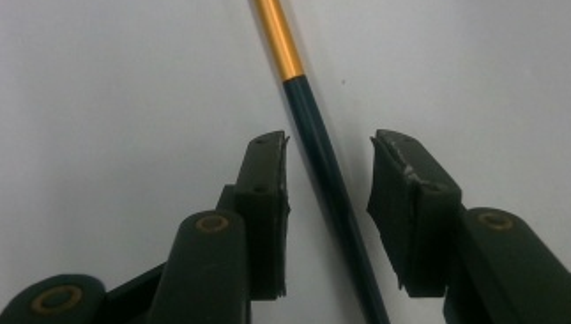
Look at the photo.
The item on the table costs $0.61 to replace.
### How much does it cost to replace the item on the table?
$0.61

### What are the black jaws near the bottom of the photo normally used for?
gripping and holding objects

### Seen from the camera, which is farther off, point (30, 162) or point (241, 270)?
Point (30, 162).

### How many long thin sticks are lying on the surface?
one

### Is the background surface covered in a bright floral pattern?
No, the surface is a plain pale grey.

